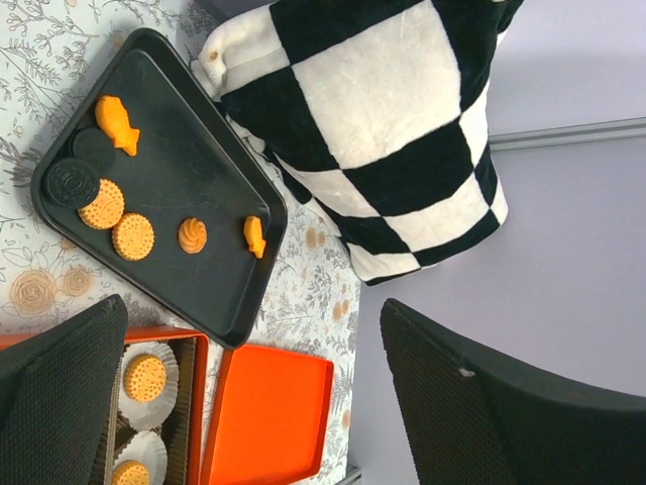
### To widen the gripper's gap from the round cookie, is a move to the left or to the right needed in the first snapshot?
right

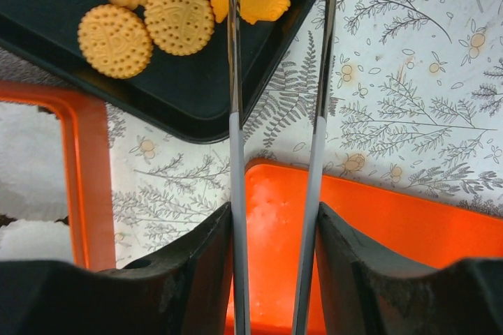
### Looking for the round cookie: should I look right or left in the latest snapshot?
left

